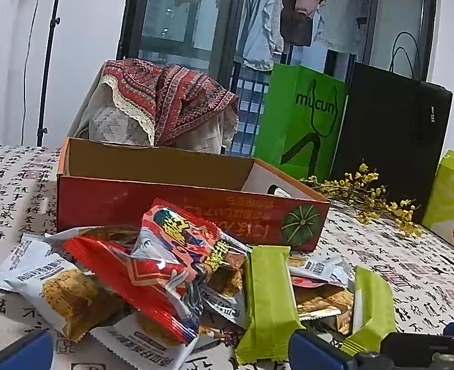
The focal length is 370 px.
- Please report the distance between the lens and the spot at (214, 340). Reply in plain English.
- The z-distance from the camera to the spot at (214, 340) is 25 cm.
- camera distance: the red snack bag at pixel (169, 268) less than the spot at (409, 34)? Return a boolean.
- true
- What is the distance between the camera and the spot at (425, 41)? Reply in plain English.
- Measured from the camera, the spot at (425, 41) is 262 cm away.
